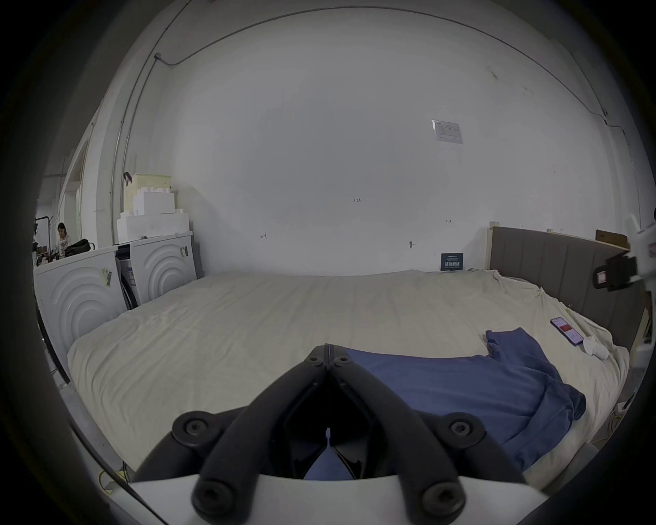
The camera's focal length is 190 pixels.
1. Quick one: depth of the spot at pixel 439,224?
Around 1109 mm.
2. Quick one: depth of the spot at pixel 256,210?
Around 1244 mm.
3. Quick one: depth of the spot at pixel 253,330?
Around 561 mm.
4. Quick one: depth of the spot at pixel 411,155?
Around 1041 mm.
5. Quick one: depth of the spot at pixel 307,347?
Around 481 mm.
